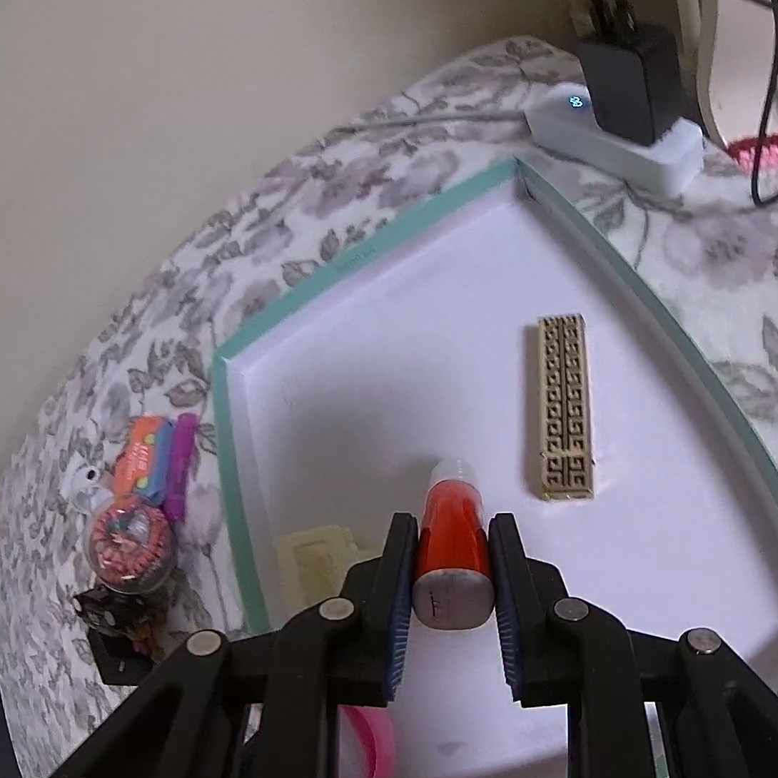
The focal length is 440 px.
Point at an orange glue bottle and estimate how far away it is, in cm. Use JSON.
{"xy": [453, 595], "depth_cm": 9.8}
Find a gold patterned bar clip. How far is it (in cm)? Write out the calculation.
Pixel: (564, 395)
Endpoints: (539, 407), (588, 406)
Span in pixels = sqrt((588 - 539)^2 + (407 - 406)^2) = 49 px
True span: about 2.0 cm
Depth = focal length * true span / span in pixels = 440 * 2.0 / 49 = 18.0 cm
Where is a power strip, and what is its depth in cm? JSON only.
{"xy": [560, 122], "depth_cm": 22.8}
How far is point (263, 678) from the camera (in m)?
0.07
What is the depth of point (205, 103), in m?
0.32
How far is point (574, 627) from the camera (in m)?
0.07
